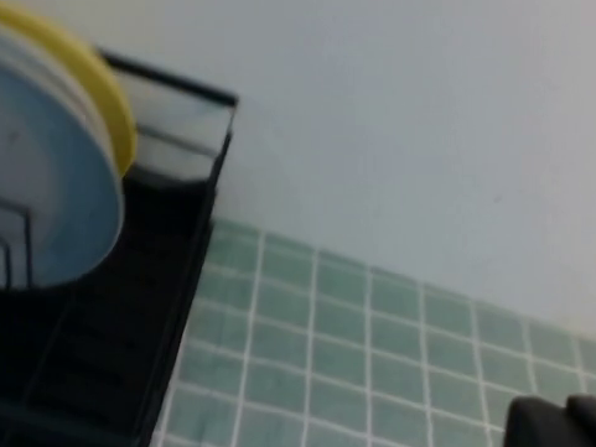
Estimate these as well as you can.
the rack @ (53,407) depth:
47 centimeters
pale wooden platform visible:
no
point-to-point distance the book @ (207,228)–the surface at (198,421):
no book in view
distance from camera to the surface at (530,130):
56 centimeters
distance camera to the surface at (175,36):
54 centimeters
